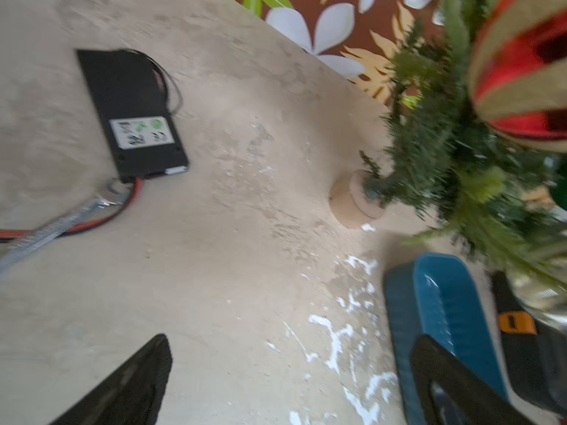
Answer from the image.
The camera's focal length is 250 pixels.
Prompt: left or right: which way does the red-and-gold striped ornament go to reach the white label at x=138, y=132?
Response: Left.

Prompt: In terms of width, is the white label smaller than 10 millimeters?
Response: No.

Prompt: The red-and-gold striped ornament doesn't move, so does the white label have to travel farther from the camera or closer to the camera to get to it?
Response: Closer.

